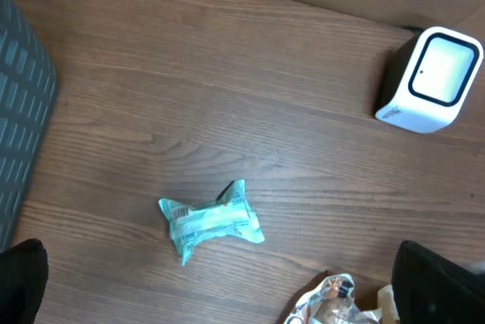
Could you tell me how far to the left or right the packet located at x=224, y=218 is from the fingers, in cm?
Right by 1.1 cm
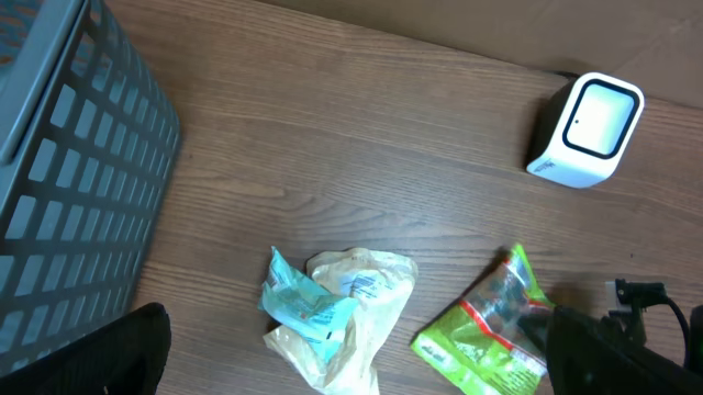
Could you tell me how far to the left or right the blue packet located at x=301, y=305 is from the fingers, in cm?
Left by 5.4 cm
